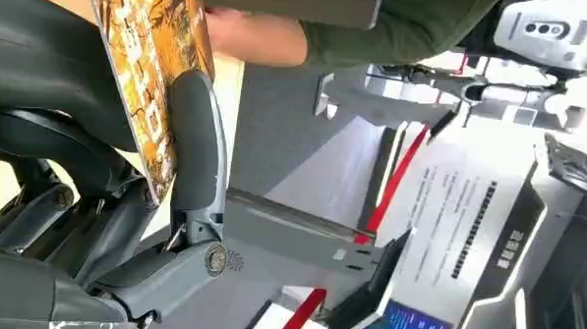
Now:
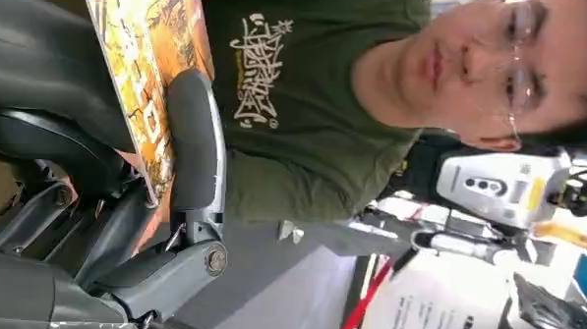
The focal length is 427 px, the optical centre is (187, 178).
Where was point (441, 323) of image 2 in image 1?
[465, 190]
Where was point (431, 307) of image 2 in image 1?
[455, 177]
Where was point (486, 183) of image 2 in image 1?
[547, 26]
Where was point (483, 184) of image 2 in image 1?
[544, 28]
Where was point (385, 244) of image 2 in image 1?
[422, 110]
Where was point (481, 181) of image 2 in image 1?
[542, 25]
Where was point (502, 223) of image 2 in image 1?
[560, 67]
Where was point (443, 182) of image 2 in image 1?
[502, 30]
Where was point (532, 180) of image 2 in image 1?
out of view
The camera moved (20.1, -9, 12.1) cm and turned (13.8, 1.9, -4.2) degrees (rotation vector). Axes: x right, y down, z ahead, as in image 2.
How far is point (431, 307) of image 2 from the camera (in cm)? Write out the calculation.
Same point in image 1: (455, 177)
Lens distortion: small
Without the rotation = (455, 177) rotated by (-13.8, -1.9, 4.2) degrees = (440, 300)
Shift in x = 440 - 431 = 9 px, too small to triangulate
Estimated depth ≈ 578.2 cm
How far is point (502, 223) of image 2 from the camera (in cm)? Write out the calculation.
Same point in image 1: (560, 67)
Lens distortion: too large to triangulate
Estimated depth ≈ 162.1 cm
